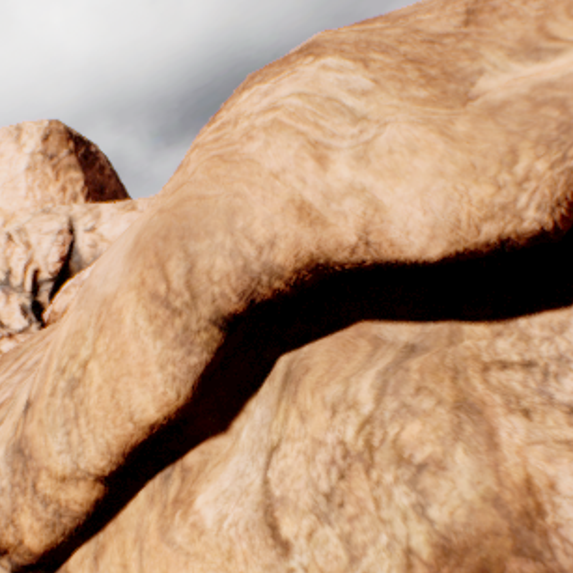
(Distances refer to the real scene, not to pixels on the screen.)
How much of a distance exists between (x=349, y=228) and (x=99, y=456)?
3745mm

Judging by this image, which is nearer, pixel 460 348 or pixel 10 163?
pixel 460 348

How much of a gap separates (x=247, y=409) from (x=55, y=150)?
2817 inches

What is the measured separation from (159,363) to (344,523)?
2.62m

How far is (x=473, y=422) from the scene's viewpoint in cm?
588

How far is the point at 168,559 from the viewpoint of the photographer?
20.2 feet

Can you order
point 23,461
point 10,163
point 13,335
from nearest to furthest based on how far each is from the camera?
point 23,461 → point 13,335 → point 10,163

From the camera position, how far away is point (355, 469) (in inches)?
229

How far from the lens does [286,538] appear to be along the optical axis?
5936mm

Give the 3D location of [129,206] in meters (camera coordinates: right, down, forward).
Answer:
(-12.17, -5.83, 47.38)

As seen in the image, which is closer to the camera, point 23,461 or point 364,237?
point 364,237

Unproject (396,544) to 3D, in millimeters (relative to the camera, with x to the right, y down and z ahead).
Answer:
(1112, 2602, 5713)

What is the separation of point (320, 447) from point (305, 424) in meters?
0.31

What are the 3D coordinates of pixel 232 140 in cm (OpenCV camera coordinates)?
(-64, -159, 720)

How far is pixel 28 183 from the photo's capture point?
227 ft

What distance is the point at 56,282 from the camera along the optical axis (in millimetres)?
43737

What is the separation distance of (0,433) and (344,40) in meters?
6.79

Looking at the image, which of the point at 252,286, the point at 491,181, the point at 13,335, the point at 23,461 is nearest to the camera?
the point at 491,181

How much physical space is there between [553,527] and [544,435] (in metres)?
0.99

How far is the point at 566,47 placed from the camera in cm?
704

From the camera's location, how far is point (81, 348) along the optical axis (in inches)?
271

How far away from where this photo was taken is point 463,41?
7.62 m

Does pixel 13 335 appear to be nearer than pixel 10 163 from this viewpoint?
Yes
